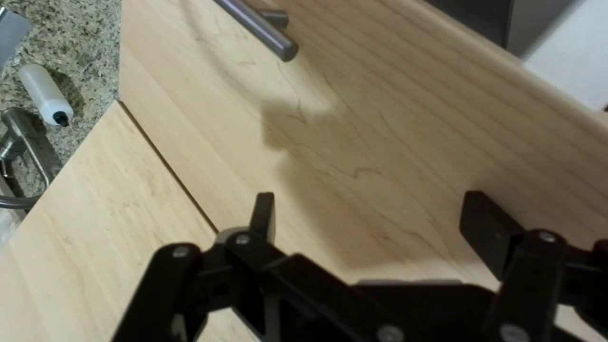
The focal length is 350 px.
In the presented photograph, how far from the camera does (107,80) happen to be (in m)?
0.909

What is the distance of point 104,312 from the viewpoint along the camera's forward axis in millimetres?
376

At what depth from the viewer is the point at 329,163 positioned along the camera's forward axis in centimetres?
21.4

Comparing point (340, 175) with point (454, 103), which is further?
point (340, 175)

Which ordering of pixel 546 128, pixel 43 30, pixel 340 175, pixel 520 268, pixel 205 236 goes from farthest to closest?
pixel 43 30 > pixel 205 236 > pixel 340 175 > pixel 546 128 > pixel 520 268

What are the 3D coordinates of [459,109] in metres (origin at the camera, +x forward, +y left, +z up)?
(0.150, -0.066, 0.026)

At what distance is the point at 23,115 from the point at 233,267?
1.123 metres

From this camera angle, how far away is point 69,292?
401mm

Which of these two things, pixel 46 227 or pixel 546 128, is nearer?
pixel 546 128

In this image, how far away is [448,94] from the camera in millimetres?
150

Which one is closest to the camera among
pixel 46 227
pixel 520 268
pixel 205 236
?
pixel 520 268

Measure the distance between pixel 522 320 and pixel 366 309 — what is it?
3.2cm

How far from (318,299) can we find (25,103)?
3.829 ft

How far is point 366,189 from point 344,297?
0.126m

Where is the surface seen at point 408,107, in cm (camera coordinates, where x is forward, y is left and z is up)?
(16.5, -4.8, 3.0)

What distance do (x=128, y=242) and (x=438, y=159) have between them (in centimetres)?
34.4

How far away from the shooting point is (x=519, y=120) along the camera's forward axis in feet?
0.446

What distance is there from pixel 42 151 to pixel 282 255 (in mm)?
1069

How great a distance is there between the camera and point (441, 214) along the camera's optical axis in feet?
0.582

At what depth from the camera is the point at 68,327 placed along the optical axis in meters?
0.393

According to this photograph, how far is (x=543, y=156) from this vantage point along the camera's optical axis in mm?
135

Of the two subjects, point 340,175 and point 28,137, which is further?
point 28,137

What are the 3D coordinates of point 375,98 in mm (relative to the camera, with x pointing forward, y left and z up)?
(174, -35, 36)
